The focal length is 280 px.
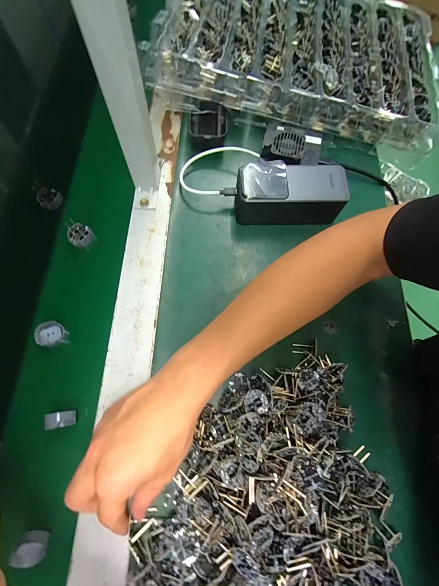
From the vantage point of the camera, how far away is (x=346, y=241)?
24.9 centimetres

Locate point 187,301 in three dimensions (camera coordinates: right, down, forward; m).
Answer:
(-0.038, 0.010, 0.324)

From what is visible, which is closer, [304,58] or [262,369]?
[262,369]

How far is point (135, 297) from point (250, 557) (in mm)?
260

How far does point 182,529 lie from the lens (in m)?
0.234

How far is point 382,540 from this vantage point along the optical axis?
0.814 feet

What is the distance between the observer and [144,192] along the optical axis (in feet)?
1.202

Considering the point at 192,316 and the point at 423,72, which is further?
the point at 423,72

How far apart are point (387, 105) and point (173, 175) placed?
0.303 m

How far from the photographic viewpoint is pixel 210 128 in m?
0.423

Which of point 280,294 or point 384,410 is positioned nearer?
point 280,294

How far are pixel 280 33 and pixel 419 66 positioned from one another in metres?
0.209

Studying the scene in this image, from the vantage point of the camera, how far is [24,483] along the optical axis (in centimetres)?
27.1

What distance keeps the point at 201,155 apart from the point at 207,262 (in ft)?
0.515

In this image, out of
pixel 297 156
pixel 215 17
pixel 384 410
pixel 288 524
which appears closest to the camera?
pixel 288 524

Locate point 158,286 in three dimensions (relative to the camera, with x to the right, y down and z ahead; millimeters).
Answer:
(-73, -8, 330)

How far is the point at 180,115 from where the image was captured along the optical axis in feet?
1.332

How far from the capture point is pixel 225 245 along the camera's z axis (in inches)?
13.90

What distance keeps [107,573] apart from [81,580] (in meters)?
0.022

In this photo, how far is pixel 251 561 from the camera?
21.9cm

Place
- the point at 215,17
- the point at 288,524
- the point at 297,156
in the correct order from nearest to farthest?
the point at 288,524 → the point at 297,156 → the point at 215,17

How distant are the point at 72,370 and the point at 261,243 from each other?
270 mm

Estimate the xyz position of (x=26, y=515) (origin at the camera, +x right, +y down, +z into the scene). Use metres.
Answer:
(-0.183, 0.211, 0.262)
